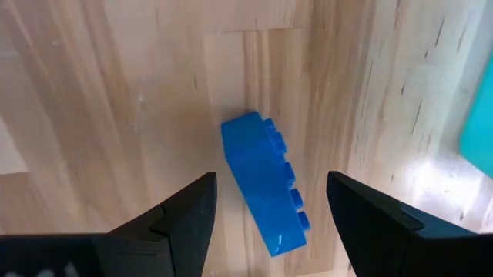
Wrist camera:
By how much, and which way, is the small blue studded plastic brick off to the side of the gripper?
Left by 0.005 m
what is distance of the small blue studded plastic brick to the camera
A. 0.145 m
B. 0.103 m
B
